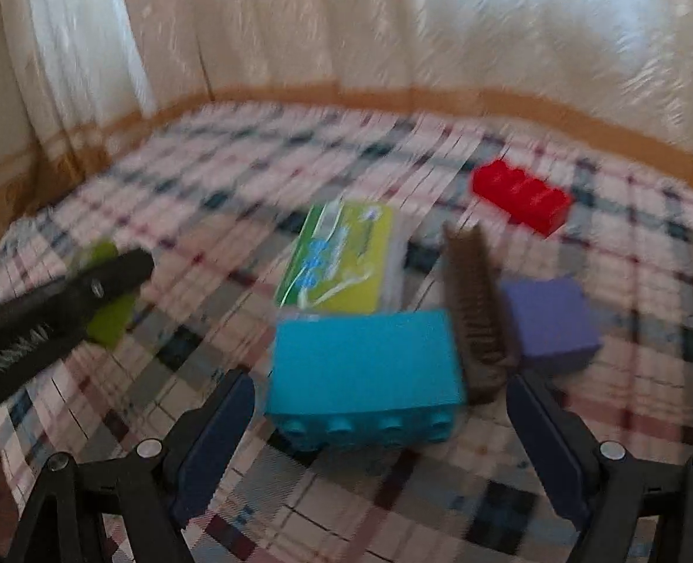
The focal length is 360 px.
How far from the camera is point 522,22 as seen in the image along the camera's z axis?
22.4cm

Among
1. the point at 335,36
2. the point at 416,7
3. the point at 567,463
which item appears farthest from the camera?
the point at 335,36

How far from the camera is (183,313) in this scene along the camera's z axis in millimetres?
187

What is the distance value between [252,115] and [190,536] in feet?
1.385

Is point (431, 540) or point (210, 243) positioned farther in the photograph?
point (210, 243)

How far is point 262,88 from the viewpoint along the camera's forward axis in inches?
15.89

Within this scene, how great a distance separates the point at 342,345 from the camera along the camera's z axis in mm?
123

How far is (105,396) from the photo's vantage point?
153 millimetres

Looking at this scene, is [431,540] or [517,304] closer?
[431,540]

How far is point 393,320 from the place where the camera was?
0.417 ft

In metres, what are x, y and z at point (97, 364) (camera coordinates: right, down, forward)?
(-0.145, 0.048, 0.168)

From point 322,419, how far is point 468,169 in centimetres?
21.4

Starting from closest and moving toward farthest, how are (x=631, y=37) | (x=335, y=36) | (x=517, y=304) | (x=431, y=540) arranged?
1. (x=431, y=540)
2. (x=517, y=304)
3. (x=631, y=37)
4. (x=335, y=36)

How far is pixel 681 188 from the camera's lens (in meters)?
0.205

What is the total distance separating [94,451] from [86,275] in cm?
9.1

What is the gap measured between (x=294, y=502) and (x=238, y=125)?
1.275ft

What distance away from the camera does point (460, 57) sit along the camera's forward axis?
26.6 centimetres

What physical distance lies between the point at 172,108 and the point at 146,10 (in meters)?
0.173

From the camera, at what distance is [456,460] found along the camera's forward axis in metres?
0.117

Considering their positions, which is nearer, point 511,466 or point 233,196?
point 511,466

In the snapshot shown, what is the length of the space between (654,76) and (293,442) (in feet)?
1.126

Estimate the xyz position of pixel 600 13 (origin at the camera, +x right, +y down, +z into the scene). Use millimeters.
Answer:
(192, -212, 168)

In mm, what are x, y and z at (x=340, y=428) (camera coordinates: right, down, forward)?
(-3, 46, 107)
